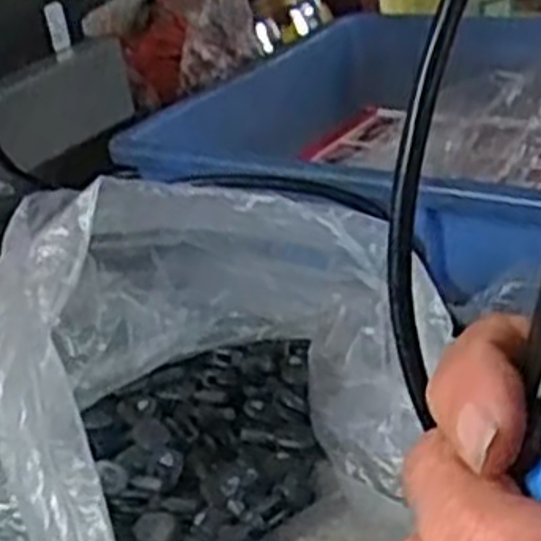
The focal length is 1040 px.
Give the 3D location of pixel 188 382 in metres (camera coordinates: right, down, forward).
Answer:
(-0.039, 0.053, 0.491)

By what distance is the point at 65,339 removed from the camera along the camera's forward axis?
0.413m

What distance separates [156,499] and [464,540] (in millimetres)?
276

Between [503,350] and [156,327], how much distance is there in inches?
11.35

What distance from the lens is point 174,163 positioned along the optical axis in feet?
2.047

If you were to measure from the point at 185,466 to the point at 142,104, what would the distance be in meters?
0.448

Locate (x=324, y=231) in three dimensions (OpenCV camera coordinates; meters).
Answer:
(0.021, -0.015, 0.400)

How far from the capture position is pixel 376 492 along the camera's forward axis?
392mm

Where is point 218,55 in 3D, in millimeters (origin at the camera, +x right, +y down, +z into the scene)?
(-39, -163, 815)

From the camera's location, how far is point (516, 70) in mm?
788

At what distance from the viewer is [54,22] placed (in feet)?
2.468

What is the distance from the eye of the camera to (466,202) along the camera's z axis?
51.5 cm

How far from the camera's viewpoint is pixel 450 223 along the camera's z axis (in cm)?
53.1

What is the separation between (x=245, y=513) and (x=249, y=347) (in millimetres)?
115

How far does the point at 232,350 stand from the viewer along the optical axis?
50.0 cm

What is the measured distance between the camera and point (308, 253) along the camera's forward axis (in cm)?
41.3

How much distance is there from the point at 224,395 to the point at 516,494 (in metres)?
0.313
